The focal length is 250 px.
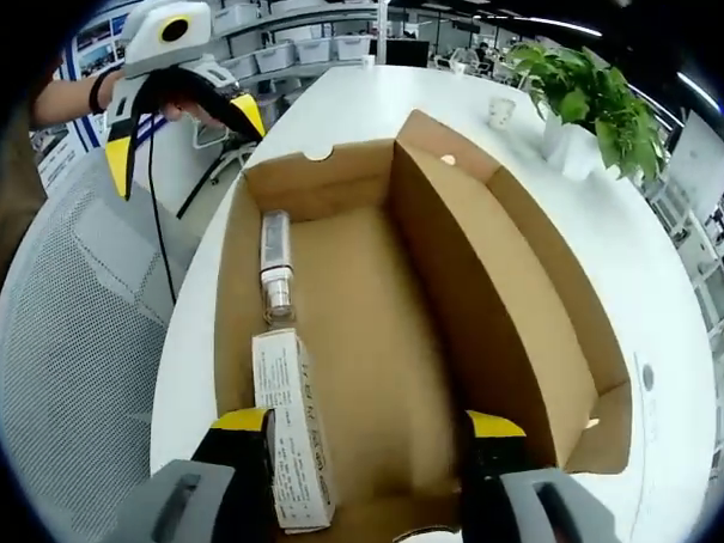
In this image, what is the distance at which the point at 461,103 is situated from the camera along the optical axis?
602mm

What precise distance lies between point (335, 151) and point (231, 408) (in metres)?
0.220

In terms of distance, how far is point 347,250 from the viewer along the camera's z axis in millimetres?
253

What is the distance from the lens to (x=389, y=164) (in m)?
0.244

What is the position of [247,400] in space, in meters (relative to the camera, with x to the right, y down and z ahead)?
(-0.067, 0.073, 0.122)

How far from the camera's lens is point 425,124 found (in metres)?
0.221

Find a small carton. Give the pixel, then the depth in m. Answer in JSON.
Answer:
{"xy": [289, 425], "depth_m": 0.107}

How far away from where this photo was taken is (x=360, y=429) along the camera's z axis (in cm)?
15.7

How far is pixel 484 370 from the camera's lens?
141 mm

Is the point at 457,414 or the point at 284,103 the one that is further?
the point at 284,103

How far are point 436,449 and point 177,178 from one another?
83.66 inches

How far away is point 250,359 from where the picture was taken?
14.7cm

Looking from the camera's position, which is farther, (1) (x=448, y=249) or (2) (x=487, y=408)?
(1) (x=448, y=249)

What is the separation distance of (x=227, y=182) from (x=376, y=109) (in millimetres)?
1663

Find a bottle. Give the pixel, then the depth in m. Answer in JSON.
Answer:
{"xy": [275, 266], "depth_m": 0.211}

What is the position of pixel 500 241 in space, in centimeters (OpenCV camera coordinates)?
(11.4, -2.7, 18.7)

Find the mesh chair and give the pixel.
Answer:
[78, 383]

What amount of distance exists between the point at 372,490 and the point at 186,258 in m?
0.319

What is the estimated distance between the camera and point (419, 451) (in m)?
0.146

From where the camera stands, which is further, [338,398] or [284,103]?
[284,103]
